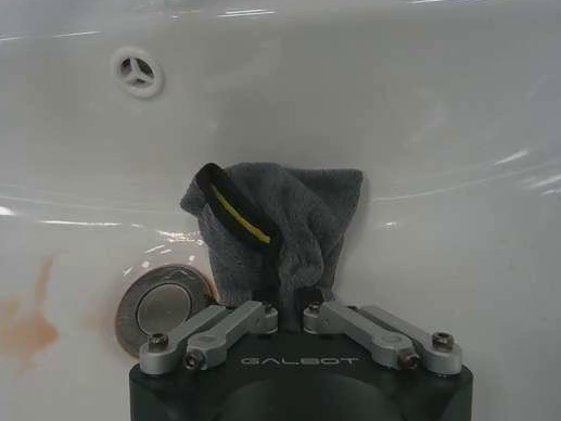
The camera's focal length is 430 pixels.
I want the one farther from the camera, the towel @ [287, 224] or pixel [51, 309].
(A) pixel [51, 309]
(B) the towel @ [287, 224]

A

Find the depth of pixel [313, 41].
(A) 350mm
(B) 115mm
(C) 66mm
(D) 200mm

D

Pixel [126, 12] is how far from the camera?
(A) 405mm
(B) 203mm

B

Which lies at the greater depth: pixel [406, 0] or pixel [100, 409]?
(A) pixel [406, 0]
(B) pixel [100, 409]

B

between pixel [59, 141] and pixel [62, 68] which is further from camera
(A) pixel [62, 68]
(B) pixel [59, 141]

B

